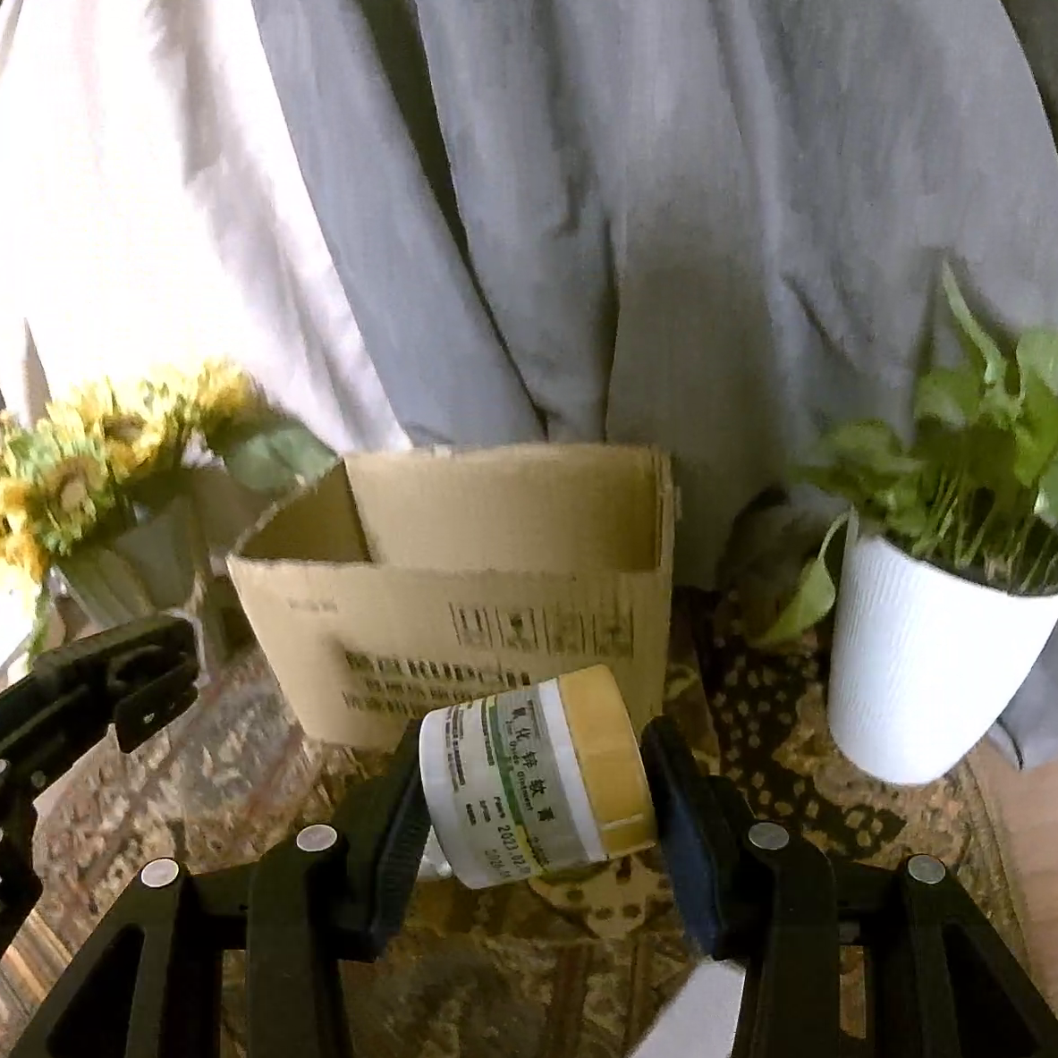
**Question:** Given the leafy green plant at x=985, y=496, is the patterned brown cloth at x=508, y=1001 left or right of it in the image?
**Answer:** Left

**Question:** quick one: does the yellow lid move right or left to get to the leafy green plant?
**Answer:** Right

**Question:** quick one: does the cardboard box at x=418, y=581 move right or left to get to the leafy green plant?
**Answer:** Right

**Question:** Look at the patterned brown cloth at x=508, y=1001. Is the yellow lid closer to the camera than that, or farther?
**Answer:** Closer

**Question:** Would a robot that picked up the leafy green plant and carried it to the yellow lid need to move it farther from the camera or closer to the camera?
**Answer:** Closer

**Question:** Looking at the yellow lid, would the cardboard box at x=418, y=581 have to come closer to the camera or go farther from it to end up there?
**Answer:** Closer

